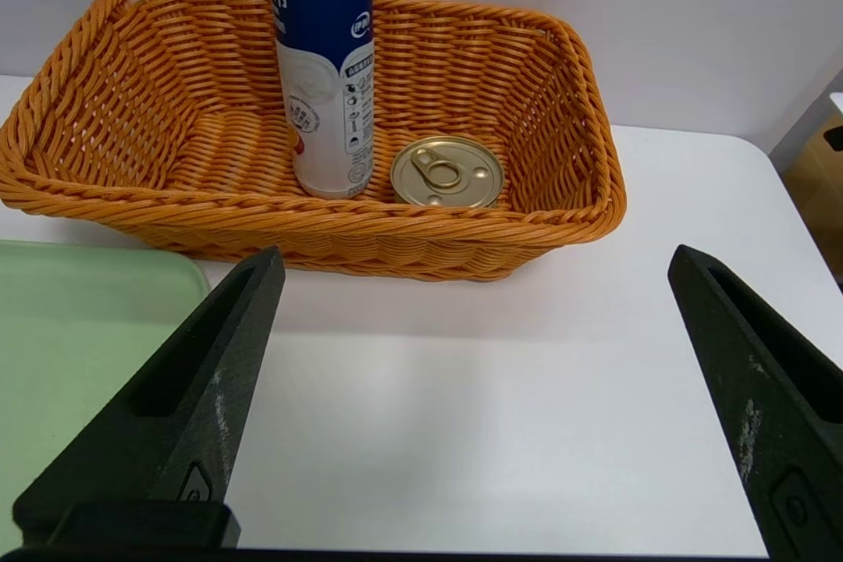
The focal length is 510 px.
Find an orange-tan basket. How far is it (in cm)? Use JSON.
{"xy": [318, 226], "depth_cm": 22.6}
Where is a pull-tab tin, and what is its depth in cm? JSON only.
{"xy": [446, 172], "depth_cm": 30.8}
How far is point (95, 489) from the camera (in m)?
0.062
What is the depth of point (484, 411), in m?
0.278
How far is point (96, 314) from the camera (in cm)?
28.4
